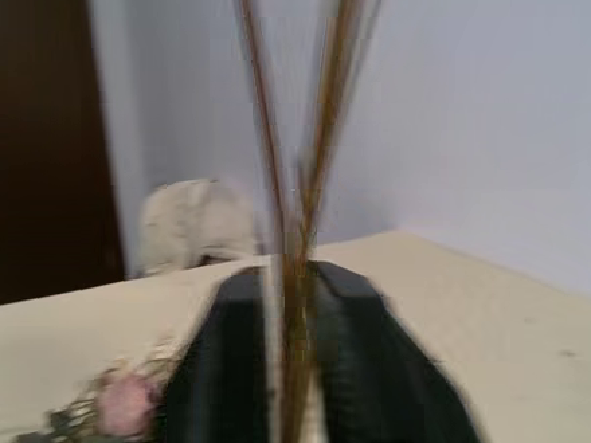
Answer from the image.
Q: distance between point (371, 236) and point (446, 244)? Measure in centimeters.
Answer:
Estimated: 13.6 centimeters.
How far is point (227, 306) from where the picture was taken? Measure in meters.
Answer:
The depth is 0.077 meters.
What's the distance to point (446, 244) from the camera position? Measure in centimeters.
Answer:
The camera is 81.4 centimeters from point (446, 244).
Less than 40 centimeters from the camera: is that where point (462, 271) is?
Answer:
no
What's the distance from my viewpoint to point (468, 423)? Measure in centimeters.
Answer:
Estimated at 6.5 centimeters.
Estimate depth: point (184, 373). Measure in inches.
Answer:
About 2.6 inches.
